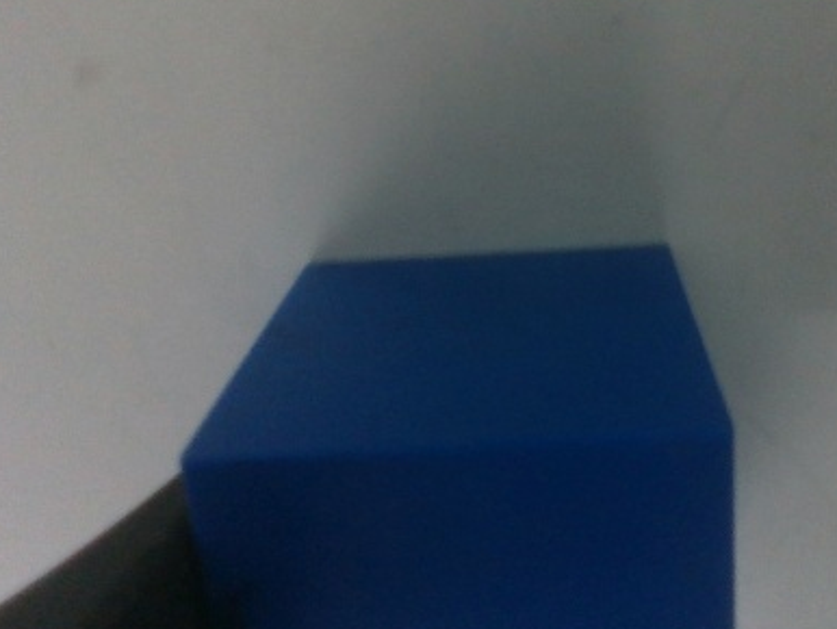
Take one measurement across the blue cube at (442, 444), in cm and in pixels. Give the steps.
Physical size ≈ 5.2 cm
Edges: (189, 444), (731, 444)
Size in pixels = 731 − 189 = 542 px
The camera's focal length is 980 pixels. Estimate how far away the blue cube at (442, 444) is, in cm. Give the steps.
Depth = focal length × physical size / size in pixels = 980 × 5.2 / 542 = 9.4 cm
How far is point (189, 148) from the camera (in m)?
0.13
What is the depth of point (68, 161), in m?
0.13
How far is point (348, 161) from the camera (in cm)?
13.5
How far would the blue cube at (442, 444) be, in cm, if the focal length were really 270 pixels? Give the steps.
Depth = focal length × physical size / size in pixels = 270 × 5.2 / 542 = 2.6 cm
